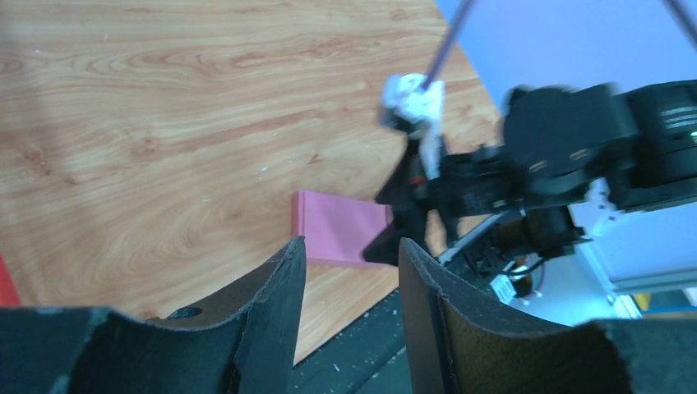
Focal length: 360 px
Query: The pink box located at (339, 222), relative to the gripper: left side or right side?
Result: Pretty sure it's left.
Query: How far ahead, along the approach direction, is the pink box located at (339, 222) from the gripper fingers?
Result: About 17.1 centimeters along the axis.
